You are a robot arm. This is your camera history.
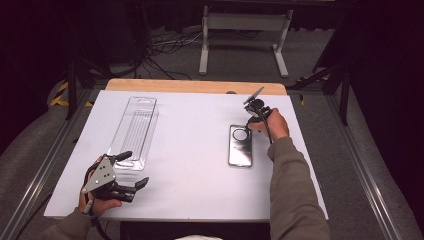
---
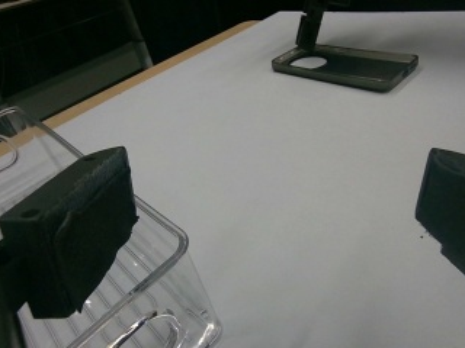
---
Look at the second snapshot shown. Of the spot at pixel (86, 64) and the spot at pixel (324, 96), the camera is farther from the spot at pixel (86, 64).
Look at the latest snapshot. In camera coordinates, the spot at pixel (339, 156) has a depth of 10.3 inches.
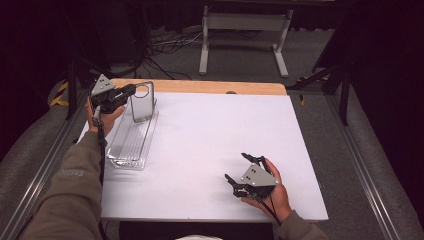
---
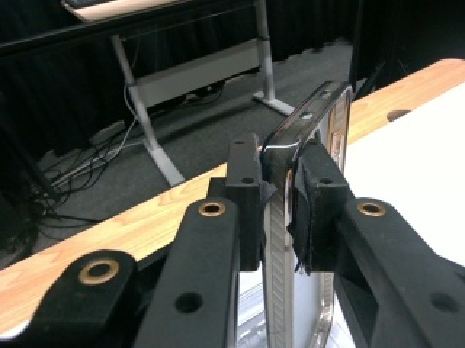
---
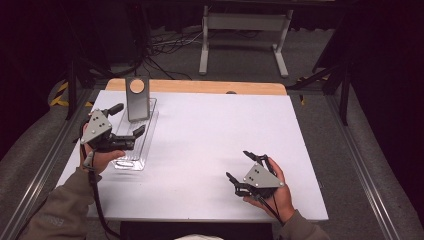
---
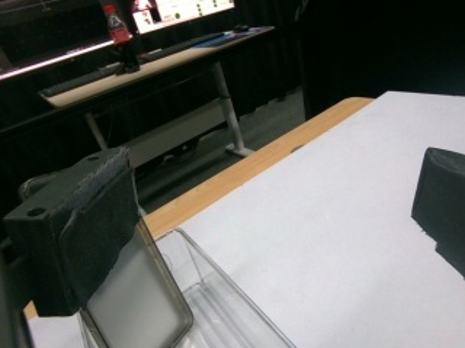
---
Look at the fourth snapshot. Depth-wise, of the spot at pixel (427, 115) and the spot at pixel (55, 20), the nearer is the spot at pixel (427, 115).
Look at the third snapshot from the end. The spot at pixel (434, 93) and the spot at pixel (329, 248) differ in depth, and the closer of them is the spot at pixel (329, 248).
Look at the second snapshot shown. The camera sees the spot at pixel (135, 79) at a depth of 22.2 inches.
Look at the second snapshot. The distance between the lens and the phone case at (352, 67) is 14.7 inches.
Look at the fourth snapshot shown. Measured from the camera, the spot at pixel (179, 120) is 75.8 inches away.
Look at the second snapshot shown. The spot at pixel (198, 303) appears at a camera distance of 5.9 inches.
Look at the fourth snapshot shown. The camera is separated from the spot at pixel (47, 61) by 62.8 inches.
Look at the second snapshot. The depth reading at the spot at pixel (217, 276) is 7.7 inches.
